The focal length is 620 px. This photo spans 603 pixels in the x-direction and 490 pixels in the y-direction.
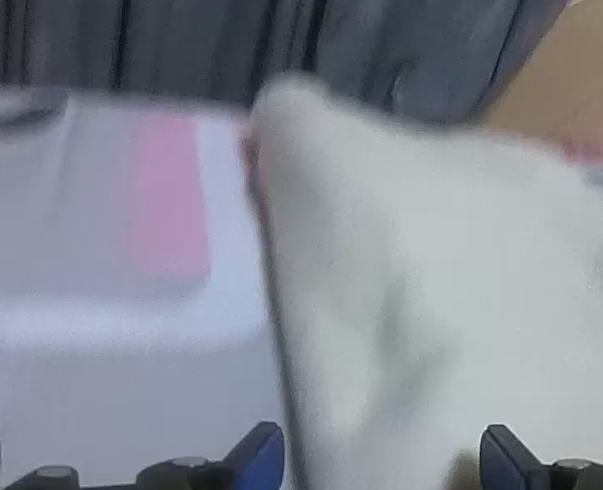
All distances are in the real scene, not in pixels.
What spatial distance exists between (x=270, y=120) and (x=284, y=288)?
0.12m

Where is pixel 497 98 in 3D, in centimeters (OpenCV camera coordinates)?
(44.2, -34.4, 133.7)

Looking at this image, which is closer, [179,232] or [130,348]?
[130,348]

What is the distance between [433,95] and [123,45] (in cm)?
63.2

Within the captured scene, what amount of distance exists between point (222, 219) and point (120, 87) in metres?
0.98

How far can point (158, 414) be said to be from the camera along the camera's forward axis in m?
0.20

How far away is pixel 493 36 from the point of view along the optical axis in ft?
3.84

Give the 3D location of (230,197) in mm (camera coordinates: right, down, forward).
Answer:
(-38, -25, 319)

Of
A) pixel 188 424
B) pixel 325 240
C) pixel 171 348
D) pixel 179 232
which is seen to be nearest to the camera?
pixel 188 424

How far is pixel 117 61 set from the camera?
3.771 feet

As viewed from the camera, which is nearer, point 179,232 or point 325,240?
point 325,240

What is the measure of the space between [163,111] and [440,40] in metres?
0.91

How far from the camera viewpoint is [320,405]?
0.20 m

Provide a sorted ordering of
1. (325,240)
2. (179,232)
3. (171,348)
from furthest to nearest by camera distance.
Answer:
1. (179,232)
2. (325,240)
3. (171,348)

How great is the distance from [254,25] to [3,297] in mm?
1089

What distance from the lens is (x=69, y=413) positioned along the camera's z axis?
188mm

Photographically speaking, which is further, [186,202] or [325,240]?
[186,202]

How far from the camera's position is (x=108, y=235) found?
27.3 cm

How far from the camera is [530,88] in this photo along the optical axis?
1.33m

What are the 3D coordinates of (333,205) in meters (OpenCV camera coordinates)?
(0.013, -0.017, 0.262)

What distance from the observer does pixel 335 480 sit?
0.564 feet

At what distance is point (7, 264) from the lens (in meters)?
0.24

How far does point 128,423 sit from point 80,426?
1.6 centimetres
